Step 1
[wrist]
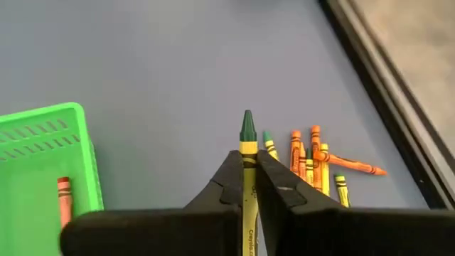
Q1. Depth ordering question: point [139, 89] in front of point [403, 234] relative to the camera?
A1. no

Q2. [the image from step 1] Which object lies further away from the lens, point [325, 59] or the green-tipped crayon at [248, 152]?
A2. point [325, 59]

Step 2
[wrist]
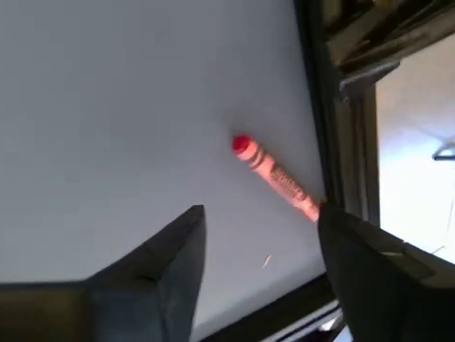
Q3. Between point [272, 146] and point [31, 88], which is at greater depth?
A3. point [272, 146]

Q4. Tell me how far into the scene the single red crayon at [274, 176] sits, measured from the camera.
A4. 142 millimeters

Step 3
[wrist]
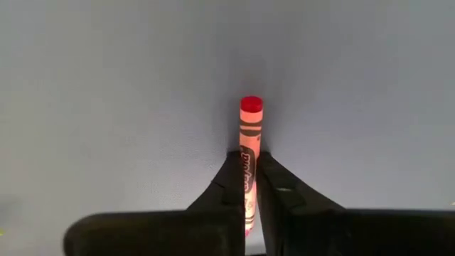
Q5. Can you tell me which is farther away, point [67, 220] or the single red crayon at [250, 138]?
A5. point [67, 220]

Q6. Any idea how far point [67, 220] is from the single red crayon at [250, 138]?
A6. 105 millimeters

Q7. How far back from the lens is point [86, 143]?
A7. 89 millimeters

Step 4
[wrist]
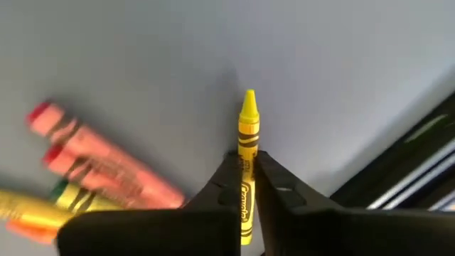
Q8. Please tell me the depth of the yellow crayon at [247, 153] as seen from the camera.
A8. 94 millimeters

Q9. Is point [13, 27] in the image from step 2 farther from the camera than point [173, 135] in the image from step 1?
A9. no

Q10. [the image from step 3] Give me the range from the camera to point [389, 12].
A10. 65 millimeters

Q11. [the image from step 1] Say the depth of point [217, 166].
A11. 229 millimeters

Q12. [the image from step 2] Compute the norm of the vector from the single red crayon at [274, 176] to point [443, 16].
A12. 84 millimeters

